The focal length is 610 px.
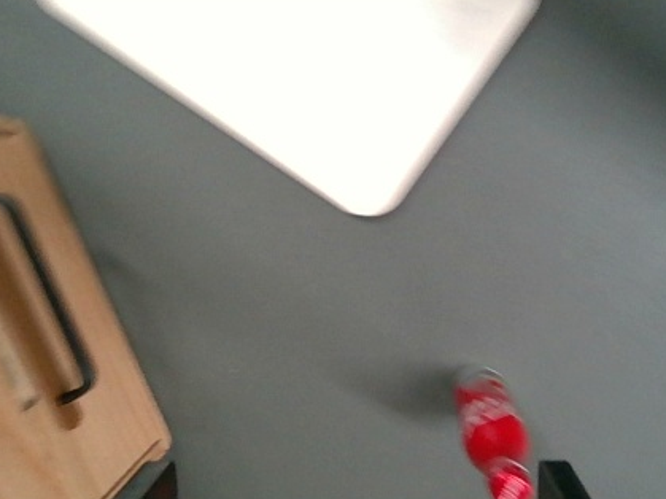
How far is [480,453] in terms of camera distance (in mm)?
466

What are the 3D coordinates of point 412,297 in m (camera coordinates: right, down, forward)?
(0.077, 0.047, 0.587)

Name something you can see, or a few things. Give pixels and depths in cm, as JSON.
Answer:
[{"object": "cabinet", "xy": [18, 421], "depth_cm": 44.2}]

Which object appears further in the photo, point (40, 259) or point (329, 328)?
point (329, 328)

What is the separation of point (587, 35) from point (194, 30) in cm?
35.4

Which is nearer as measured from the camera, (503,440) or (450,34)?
(503,440)

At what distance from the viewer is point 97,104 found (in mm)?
589

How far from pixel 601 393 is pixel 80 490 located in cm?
47.0

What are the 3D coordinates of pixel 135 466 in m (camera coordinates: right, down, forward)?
(-0.174, 0.193, 0.554)

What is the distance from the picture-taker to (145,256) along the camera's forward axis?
60.8 cm

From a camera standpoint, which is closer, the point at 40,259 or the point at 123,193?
the point at 40,259

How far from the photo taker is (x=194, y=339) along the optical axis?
616 millimetres

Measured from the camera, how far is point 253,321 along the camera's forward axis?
60.7 centimetres

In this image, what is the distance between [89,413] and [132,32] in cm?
33.7

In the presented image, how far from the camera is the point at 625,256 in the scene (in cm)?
56.0

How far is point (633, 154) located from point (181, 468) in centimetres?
54.3

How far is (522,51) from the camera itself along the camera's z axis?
1.781 feet

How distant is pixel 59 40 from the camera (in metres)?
0.58
